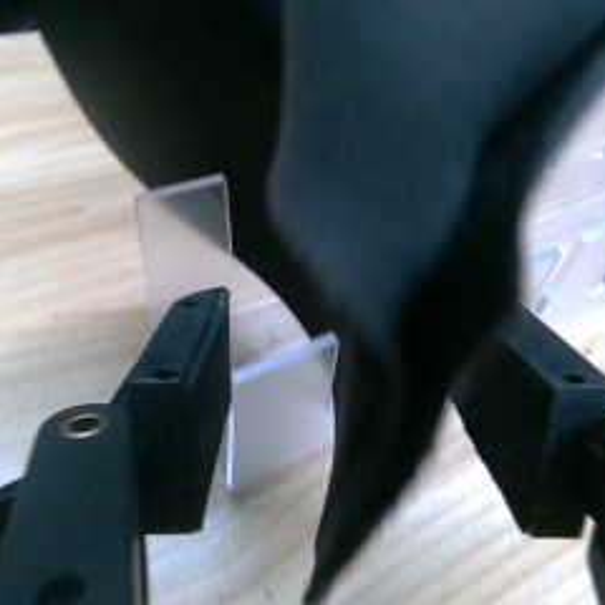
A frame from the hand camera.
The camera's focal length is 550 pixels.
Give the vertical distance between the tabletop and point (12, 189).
0 mm

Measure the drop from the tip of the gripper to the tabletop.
80 mm

